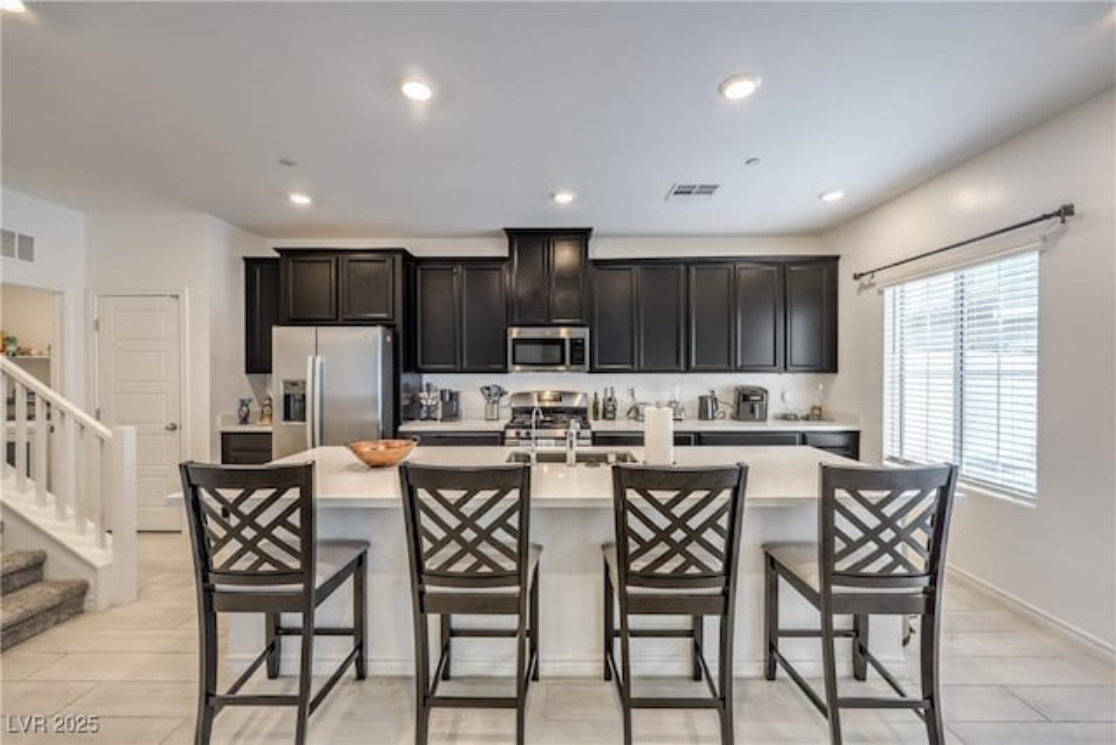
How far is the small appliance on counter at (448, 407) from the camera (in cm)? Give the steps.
Opposite edges: (449, 389), (450, 421)
True span ≈ 32.1 cm
Apparent span = √((450 − 449)² + (421 − 389)²) = 32 px
Focal length ≈ 500 px
Distance from the camera = focal length × true span ÷ apparent span = 500 × 32.1 ÷ 32 = 501.6 cm
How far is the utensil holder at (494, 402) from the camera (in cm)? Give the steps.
Opposite edges: (494, 384), (494, 420)
True span ≈ 36.1 cm
Apparent span = 420 − 384 = 36 px
Distance from the camera = focal length × true span ÷ apparent span = 500 × 36.1 ÷ 36 = 501.4 cm
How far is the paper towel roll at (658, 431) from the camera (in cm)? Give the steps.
Opposite edges: (658, 405), (658, 465)
True span ≈ 27.2 cm
Apparent span = 465 − 405 = 60 px
Distance from the camera = focal length × true span ÷ apparent span = 500 × 27.2 ÷ 60 = 226.7 cm
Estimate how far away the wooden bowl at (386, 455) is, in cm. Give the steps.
Opposite edges: (349, 449), (416, 446)
True span ≈ 33.7 cm
Apparent span = √((416 − 349)² + (449 − 446)²) = 67 px
Distance from the camera = focal length × true span ÷ apparent span = 500 × 33.7 ÷ 67 = 251.5 cm
